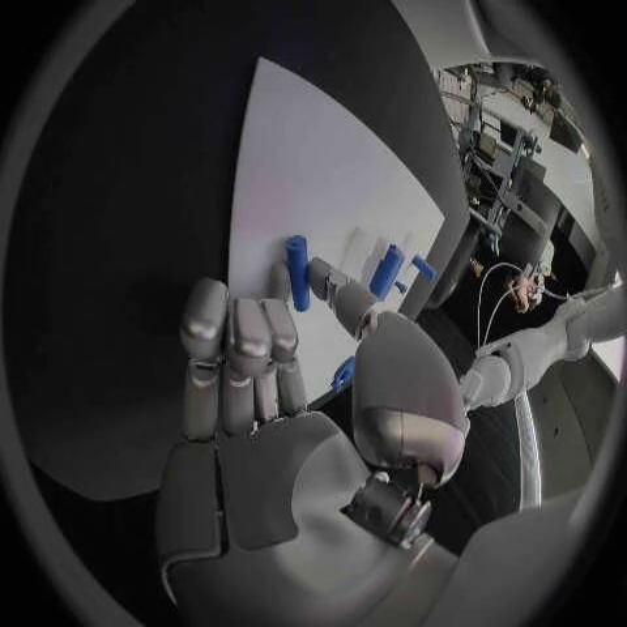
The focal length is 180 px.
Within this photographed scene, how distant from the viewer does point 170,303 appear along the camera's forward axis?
0.096 metres

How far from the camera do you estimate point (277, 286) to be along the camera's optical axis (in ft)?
0.424

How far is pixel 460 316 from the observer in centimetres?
202.6

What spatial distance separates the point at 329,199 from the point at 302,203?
0.89 inches

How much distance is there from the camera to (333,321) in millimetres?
222

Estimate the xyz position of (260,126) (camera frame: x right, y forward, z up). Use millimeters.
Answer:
(-24, 67, 75)

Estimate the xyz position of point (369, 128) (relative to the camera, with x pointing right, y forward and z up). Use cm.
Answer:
(4.4, 9.7, 10.8)

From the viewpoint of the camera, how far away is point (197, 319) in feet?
0.191

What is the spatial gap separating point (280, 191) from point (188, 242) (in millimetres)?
59

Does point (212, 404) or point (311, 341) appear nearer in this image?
point (212, 404)

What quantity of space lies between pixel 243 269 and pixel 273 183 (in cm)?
4.8

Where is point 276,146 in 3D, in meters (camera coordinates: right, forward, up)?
(-0.018, 0.077, 0.071)

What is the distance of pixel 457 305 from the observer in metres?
2.030

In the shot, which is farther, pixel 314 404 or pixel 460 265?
pixel 460 265

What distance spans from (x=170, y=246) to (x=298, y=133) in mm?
88

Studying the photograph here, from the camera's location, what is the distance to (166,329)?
0.335 feet

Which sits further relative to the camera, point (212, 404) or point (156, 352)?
point (156, 352)

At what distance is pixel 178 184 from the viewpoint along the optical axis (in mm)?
65

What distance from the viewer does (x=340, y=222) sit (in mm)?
134

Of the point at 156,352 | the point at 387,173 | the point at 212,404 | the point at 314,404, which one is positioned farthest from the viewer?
the point at 314,404

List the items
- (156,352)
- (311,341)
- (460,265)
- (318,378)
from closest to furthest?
(156,352) → (311,341) → (318,378) → (460,265)

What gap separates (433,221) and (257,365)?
32.1cm
